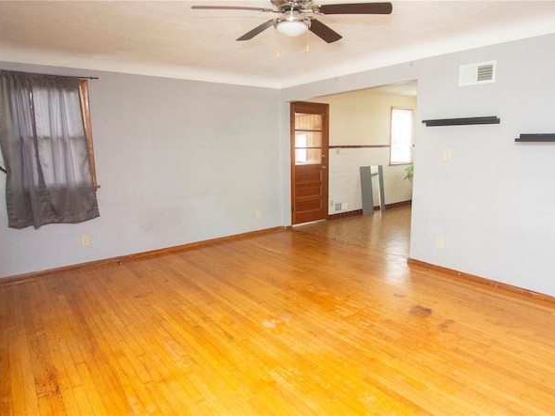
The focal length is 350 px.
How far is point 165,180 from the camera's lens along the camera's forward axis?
464cm

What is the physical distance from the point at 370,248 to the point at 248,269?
1744mm

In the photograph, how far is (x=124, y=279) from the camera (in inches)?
149

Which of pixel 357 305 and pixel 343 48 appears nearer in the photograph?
pixel 357 305

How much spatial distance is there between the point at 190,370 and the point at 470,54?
362cm

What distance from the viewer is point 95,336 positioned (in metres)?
2.63

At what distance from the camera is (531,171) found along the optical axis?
9.96ft

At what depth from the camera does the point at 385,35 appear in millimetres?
3266

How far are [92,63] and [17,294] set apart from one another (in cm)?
258

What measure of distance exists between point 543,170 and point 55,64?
490 centimetres

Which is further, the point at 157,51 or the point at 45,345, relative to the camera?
the point at 157,51

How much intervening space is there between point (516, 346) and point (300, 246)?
287 centimetres

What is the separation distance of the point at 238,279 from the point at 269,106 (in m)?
3.00

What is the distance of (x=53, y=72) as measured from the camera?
379 cm

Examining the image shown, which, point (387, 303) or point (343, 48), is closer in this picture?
point (387, 303)

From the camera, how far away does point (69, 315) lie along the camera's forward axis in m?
2.98

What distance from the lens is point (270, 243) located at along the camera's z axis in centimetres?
509

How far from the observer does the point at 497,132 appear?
10.6 ft

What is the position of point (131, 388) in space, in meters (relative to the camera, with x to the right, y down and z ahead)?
(-0.85, 1.05, 2.05)

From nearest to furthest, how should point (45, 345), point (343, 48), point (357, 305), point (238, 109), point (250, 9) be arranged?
point (250, 9)
point (45, 345)
point (357, 305)
point (343, 48)
point (238, 109)

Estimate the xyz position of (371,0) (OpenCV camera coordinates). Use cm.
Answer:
(67, -147, 247)

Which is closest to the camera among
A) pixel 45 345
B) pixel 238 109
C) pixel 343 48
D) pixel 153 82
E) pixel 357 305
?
pixel 45 345

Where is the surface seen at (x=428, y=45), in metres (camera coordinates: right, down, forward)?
(1.55, -1.66, 3.55)
